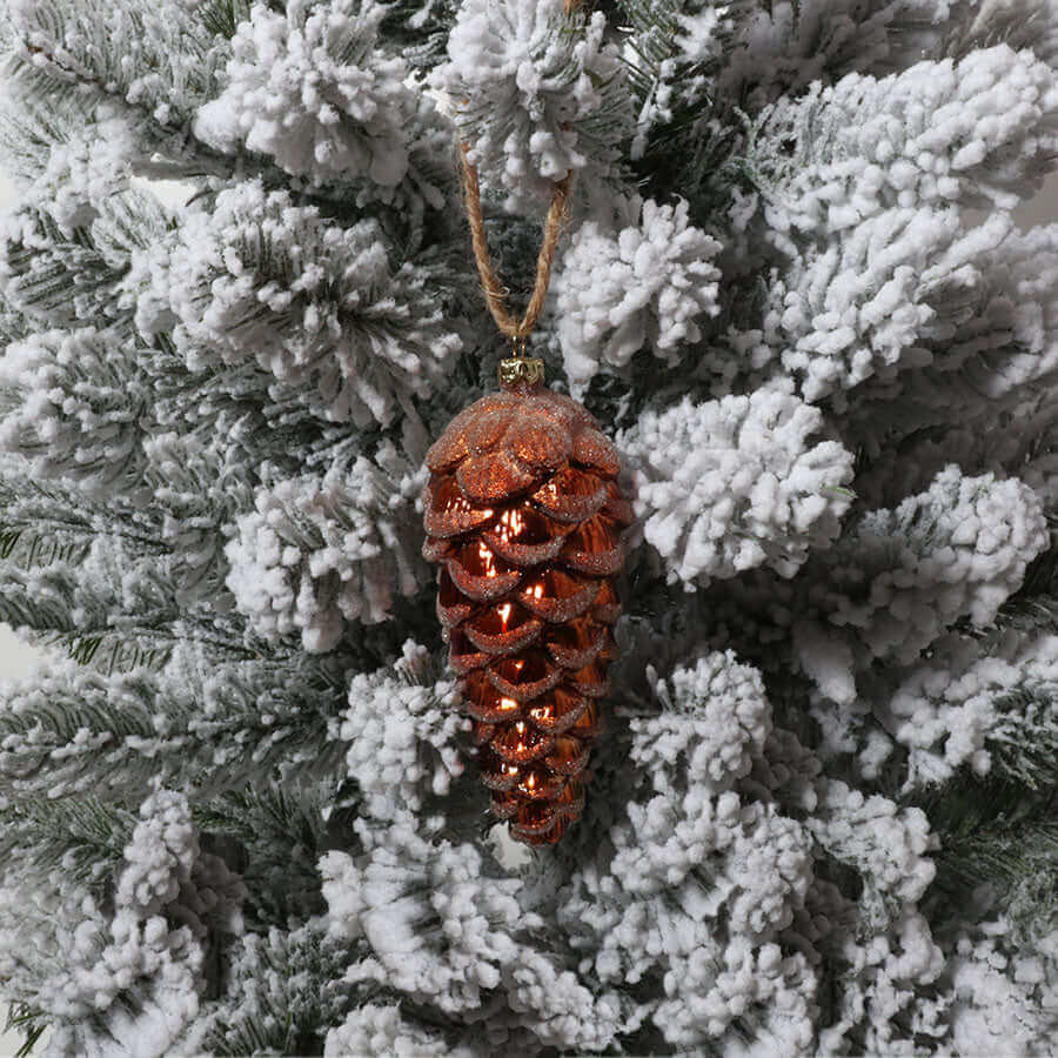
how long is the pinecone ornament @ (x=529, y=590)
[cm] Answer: 14.8
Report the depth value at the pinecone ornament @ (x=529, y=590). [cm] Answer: 55.2
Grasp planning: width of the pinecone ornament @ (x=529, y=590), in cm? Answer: 5.3
